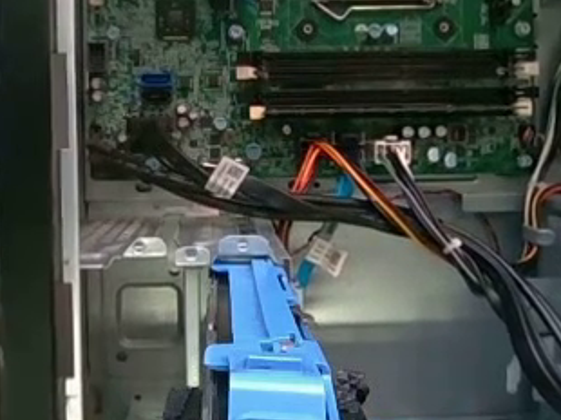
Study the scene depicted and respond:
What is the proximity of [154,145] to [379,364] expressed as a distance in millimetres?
187

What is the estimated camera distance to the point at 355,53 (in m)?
0.38

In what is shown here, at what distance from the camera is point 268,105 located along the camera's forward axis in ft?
1.22

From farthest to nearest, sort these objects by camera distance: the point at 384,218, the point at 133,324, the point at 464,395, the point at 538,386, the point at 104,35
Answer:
the point at 464,395
the point at 133,324
the point at 104,35
the point at 384,218
the point at 538,386

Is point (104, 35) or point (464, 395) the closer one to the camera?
point (104, 35)

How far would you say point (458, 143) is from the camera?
396 mm

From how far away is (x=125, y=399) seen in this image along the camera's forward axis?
1.327 feet

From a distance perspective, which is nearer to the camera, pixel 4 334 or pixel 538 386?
pixel 4 334

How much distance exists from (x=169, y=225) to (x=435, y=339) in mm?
176

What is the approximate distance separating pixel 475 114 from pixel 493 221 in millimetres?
62

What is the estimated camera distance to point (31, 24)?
0.22 metres

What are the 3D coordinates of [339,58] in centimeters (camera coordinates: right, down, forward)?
(3.1, -8.1, 38.1)

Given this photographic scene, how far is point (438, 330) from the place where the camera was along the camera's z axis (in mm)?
425

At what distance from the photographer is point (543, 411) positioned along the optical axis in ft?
1.37

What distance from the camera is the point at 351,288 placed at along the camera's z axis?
1.371 ft

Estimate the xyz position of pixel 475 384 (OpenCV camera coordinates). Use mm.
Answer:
(110, 98, 429)

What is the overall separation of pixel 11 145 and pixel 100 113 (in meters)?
0.15
